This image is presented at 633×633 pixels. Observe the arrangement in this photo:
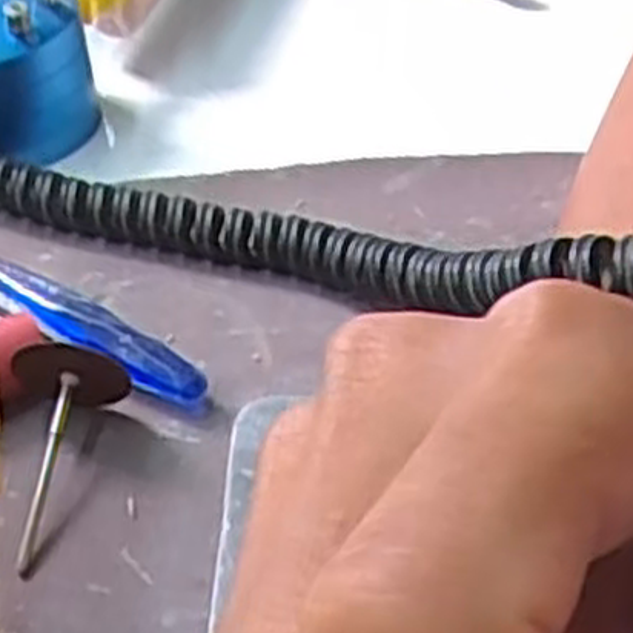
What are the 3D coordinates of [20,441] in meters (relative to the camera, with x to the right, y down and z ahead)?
(-0.065, 0.027, 0.259)

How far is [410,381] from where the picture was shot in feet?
0.437

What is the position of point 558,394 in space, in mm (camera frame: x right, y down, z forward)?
(23, 8, 114)

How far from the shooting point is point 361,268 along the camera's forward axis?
27.8 cm

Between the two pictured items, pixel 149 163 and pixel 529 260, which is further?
pixel 149 163

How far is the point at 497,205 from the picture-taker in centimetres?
31.4

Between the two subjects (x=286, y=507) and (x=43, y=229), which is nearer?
(x=286, y=507)

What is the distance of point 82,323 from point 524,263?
10.6cm

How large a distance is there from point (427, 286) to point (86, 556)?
0.298 feet

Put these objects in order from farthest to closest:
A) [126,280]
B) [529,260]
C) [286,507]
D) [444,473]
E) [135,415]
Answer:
[126,280]
[135,415]
[529,260]
[286,507]
[444,473]

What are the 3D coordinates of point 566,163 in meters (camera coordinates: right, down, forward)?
(0.069, -0.042, 0.328)

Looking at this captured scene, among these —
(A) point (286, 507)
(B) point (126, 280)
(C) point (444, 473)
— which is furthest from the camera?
(B) point (126, 280)

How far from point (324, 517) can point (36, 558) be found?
0.130 metres

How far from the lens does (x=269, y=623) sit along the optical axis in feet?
0.373

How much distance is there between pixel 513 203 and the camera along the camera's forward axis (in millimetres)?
314

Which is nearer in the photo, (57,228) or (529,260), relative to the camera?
(529,260)

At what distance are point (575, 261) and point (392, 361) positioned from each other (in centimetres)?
8.6

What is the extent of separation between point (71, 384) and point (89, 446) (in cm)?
1.4

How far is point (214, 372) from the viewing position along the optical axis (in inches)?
10.83

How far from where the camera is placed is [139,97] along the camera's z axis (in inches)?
14.94

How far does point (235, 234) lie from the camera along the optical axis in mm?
298

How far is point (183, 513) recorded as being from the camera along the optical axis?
24.1 cm
